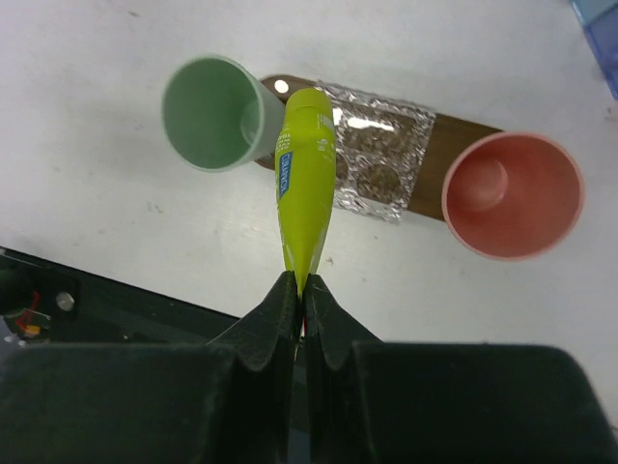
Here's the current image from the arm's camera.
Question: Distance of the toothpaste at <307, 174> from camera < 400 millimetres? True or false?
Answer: True

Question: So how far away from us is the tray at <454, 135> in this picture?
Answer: 372 millimetres

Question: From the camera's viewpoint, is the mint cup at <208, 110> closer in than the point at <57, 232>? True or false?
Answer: True

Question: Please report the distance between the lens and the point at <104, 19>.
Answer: 460 millimetres

